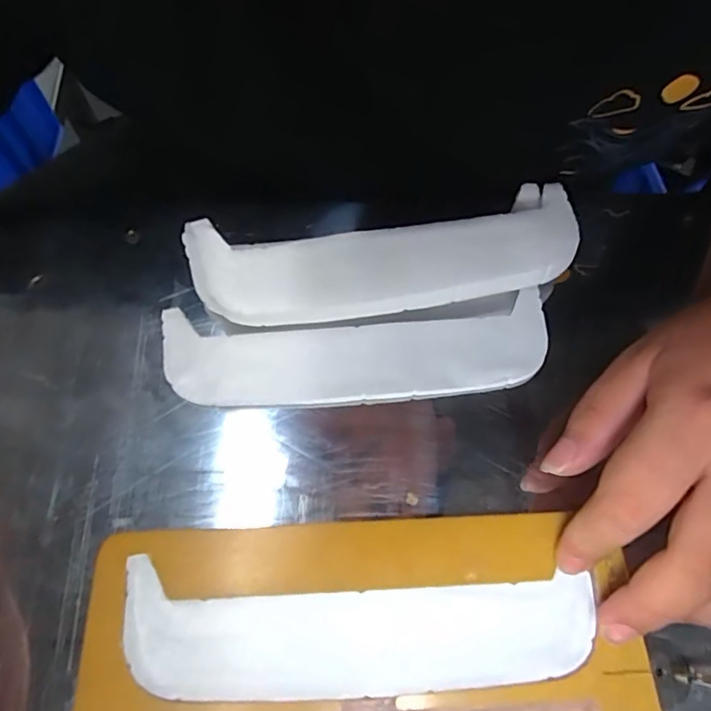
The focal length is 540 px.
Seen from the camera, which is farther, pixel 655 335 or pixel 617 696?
pixel 655 335

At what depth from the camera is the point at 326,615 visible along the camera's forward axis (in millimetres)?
223

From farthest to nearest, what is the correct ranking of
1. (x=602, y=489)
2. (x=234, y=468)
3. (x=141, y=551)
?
(x=234, y=468), (x=141, y=551), (x=602, y=489)

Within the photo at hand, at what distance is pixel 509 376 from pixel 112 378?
0.654ft

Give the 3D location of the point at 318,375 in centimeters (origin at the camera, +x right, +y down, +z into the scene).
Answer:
(-1.9, 1.0, 27.1)

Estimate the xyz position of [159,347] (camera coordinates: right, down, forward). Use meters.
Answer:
(-0.101, -0.004, 0.277)

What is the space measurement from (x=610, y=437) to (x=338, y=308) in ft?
0.447

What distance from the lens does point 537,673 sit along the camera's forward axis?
0.213 metres

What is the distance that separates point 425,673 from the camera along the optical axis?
0.697 feet

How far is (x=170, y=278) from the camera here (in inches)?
11.51

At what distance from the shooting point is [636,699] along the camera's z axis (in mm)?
208

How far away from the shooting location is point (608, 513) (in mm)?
198

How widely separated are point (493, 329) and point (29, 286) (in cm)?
25.0

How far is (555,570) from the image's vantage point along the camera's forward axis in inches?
8.97

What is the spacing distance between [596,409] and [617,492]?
0.147 ft

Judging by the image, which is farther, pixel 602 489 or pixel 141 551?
pixel 141 551

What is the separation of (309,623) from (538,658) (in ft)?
0.307

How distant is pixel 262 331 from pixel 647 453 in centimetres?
18.2

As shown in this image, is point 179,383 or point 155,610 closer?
point 155,610

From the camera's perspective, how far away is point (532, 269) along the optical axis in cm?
27.3

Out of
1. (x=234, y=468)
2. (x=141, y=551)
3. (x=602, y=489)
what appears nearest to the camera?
(x=602, y=489)

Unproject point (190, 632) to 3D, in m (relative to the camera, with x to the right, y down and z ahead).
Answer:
(-0.067, 0.113, 0.219)

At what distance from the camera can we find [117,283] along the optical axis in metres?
0.293
